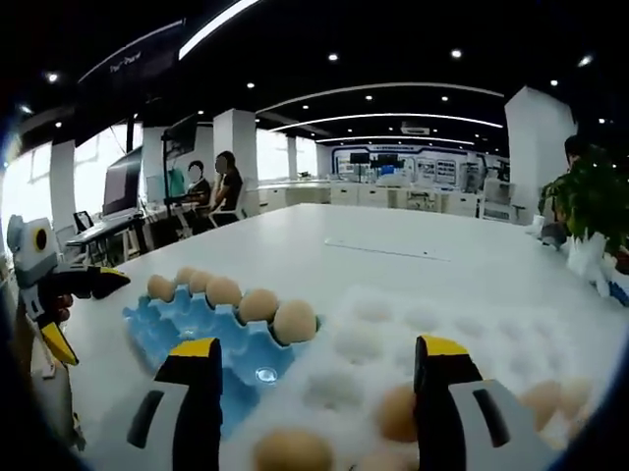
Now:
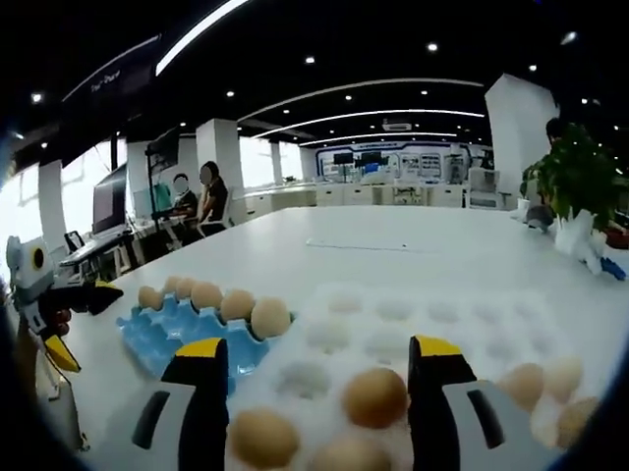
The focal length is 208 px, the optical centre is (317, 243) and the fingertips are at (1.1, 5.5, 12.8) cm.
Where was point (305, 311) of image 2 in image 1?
[332, 317]
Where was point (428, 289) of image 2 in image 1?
[449, 299]
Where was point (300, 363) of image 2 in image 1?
[330, 374]
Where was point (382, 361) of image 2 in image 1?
[410, 373]
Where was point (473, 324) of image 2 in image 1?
[496, 338]
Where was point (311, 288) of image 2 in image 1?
[332, 290]
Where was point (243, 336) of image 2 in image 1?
[265, 339]
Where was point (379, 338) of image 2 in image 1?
[409, 349]
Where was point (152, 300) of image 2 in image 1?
[163, 291]
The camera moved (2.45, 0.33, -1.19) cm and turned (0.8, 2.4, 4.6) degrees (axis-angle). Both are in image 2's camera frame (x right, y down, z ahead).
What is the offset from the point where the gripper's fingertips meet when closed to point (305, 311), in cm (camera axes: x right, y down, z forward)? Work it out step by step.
In image 1: (332, 317)
Lens distortion: too large to triangulate
Depth by eye ~ 20.8 cm
Right of the camera ~ -1.3 cm
Down from the camera ~ 7.1 cm
Offset = (right, down, depth) - fingertips = (-1.3, 7.1, 20.8) - (1.1, 5.5, 12.8) = (-2.4, 1.6, 8.0) cm
If I closed now, would that point be between the fingertips? no
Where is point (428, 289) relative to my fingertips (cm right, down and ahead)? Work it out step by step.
In image 1: (449, 299)
Lens distortion: too large to triangulate
Depth by eye ~ 26.9 cm
Right of the camera ~ 16.4 cm
Down from the camera ~ 6.8 cm
Offset = (right, down, depth) - fingertips = (16.4, 6.8, 26.9) - (1.1, 5.5, 12.8) = (15.3, 1.3, 14.1) cm
If I closed now, would that point be between the fingertips? no
